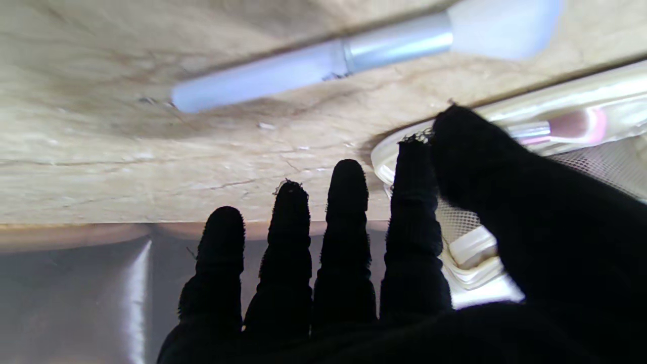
Q1. Is it more than 4 inches from the camera to the pink-tipped brush at pixel x=566, y=129? Write 1 for yes and 0 for no.
A1. 1

Q2. Roughly how much farther back than the spot at pixel x=370, y=46 is the spot at pixel x=163, y=263? Use a full sentence.
A2. The distance from the camera to the spot at pixel x=163, y=263 exceeds that to the spot at pixel x=370, y=46 by 12.1 inches.

Q3. Find the distance between the pink-tipped brush at pixel x=566, y=129 and the spot at pixel x=335, y=35. Use a full sentence.
A3. From the pink-tipped brush at pixel x=566, y=129 to the spot at pixel x=335, y=35 it is 7.1 inches.

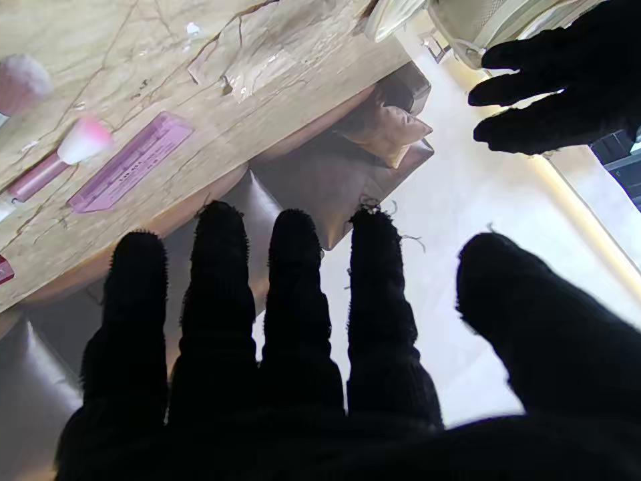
Q4. Is it more than 20 inches from the camera to the spot at pixel x=582, y=278? Write 1 for yes and 0 for no.
A4. 1

Q5. Find the distance between the palette at pixel x=131, y=162 and the spot at pixel x=440, y=324. Use a full sentence.
A5. From the palette at pixel x=131, y=162 to the spot at pixel x=440, y=324 it is 25.2 inches.

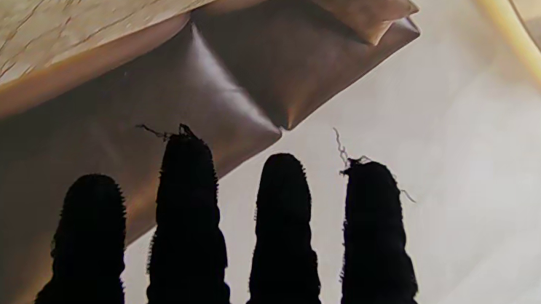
Q6. Is it more than 52 inches from the camera to the spot at pixel x=404, y=181? Write 1 for yes and 0 for no.
A6. 0

Q7. Find the distance between the spot at pixel x=449, y=44 and the spot at pixel x=64, y=127. Use a full sentence.
A7. From the spot at pixel x=449, y=44 to the spot at pixel x=64, y=127 it is 27.9 inches.

